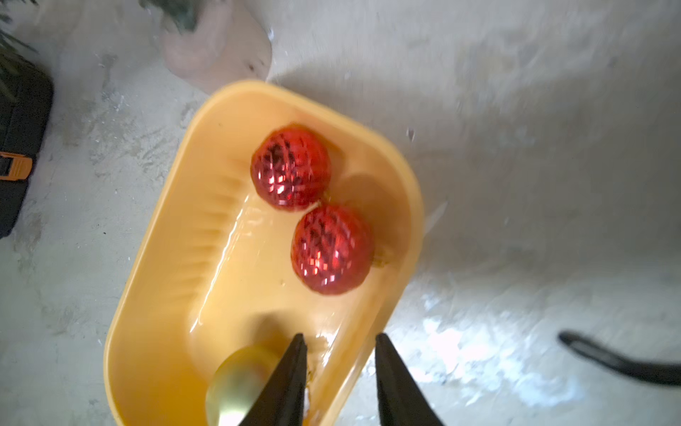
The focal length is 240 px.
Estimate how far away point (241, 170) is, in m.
0.203
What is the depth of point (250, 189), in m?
0.212
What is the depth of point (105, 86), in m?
0.295
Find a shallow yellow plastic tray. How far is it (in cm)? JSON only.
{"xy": [216, 295], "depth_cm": 22.3}
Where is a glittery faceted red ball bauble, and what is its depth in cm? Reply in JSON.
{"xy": [289, 162], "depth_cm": 15.0}
